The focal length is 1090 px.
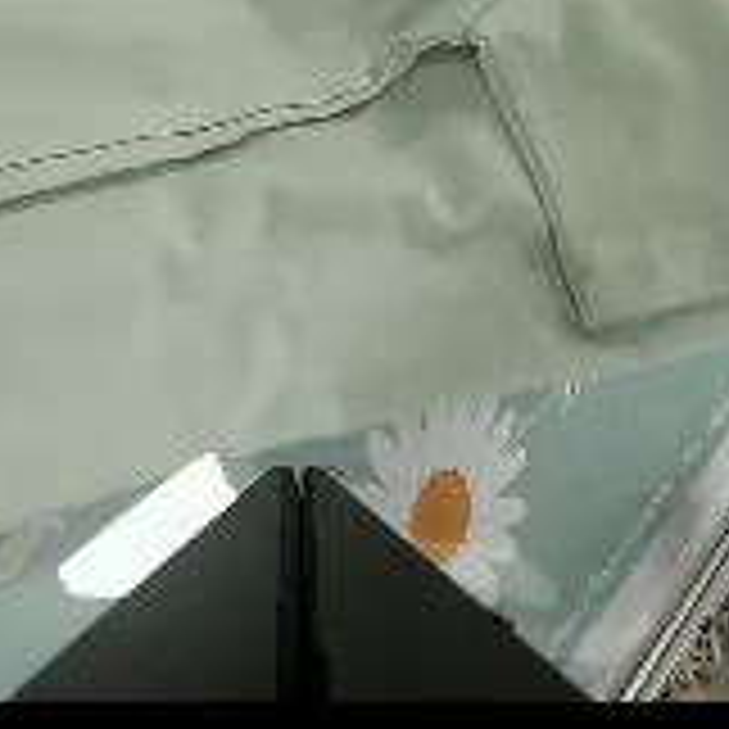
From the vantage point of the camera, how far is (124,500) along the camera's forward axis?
32.2 centimetres

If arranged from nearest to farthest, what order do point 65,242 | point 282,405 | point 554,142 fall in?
1. point 65,242
2. point 282,405
3. point 554,142

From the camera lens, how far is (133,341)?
0.319 m

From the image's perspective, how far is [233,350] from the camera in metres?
0.350

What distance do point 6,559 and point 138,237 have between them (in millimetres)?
98

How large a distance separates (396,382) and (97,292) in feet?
0.461

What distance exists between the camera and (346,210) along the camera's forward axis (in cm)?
38.3

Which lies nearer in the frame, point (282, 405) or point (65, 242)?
point (65, 242)

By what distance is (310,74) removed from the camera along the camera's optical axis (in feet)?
1.191

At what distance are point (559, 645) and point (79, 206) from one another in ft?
1.101

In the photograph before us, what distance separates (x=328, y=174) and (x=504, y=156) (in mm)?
108

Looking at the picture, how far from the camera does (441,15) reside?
41.2 centimetres

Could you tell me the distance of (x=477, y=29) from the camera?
0.429 m

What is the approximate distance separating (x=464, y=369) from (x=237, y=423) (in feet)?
0.408

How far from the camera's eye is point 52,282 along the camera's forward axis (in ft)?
0.970

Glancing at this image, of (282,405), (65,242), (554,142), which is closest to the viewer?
(65,242)

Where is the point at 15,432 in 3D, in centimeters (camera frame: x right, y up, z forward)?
(-9.5, -1.9, 29.2)

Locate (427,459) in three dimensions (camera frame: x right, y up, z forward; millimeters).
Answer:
(25, -38, 432)

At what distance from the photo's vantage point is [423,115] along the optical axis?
1.346 ft

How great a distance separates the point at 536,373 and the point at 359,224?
136 millimetres

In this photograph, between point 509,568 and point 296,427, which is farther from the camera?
point 509,568

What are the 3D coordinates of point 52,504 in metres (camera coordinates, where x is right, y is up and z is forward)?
(-0.088, -0.040, 0.303)

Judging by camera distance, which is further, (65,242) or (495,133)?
(495,133)
